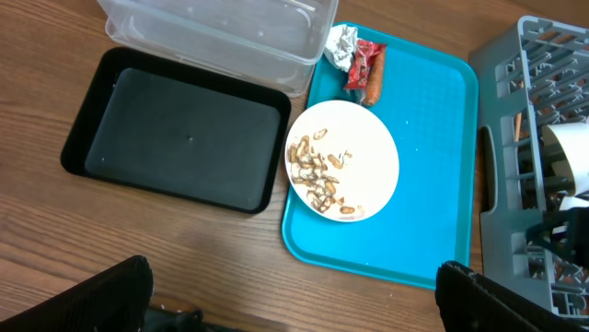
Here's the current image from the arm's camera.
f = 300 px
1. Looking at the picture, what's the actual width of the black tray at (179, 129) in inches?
7.4 inches
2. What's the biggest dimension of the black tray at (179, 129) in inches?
10.8 inches
